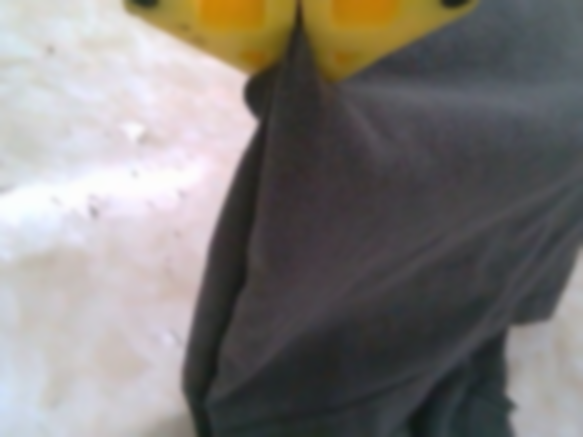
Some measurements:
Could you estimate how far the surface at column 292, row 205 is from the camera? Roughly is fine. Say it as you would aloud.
eleven centimetres
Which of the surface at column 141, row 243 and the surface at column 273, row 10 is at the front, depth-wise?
the surface at column 273, row 10
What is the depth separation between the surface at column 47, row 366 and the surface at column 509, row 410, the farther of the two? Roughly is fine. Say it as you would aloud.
ten centimetres
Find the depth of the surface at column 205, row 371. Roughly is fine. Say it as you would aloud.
seventeen centimetres
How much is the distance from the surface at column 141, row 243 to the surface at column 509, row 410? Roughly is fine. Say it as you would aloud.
twenty-five centimetres
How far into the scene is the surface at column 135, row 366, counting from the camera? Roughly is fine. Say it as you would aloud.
nineteen centimetres
